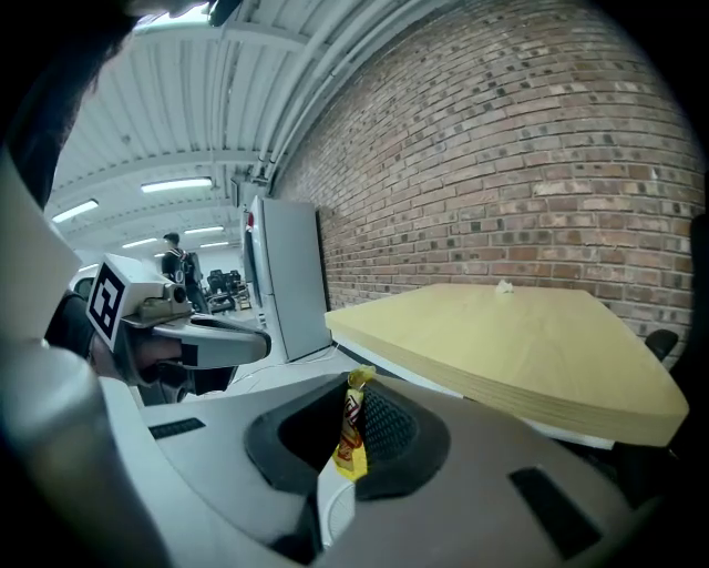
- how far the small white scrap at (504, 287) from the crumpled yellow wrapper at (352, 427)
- 0.588m
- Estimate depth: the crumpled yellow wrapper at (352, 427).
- 0.085m
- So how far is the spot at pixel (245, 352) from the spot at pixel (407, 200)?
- 0.966m
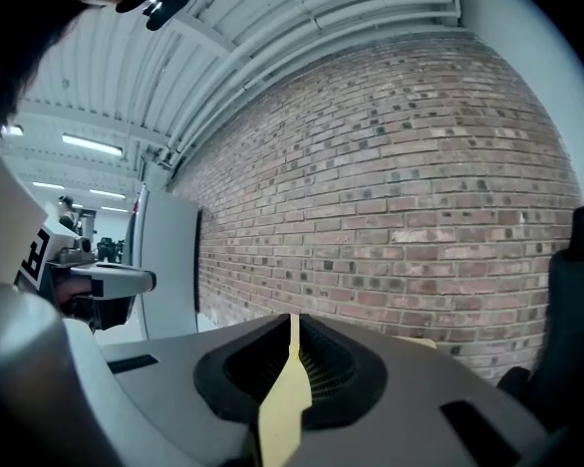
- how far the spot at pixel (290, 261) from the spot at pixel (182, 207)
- 1.227m
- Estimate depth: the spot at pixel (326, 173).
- 0.681m
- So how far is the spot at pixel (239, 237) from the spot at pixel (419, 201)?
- 1.002m
